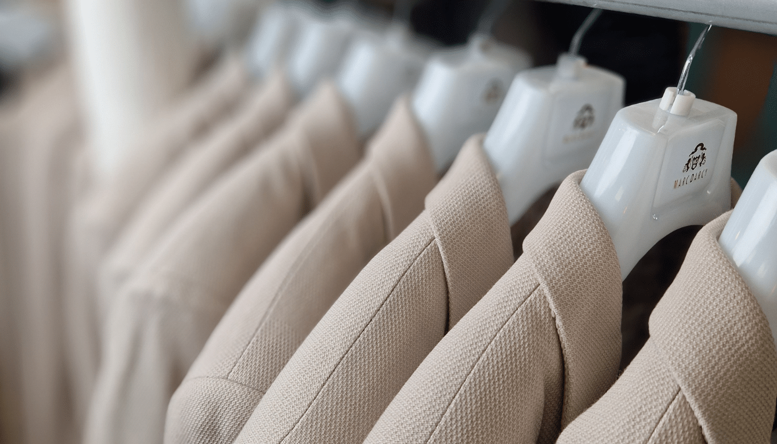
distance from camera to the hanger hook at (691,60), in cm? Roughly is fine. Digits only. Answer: 52
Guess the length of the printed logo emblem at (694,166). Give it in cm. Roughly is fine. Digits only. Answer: 3
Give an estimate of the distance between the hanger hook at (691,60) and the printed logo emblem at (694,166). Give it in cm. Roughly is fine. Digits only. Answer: 8
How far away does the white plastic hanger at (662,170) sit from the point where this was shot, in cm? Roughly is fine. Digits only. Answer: 51
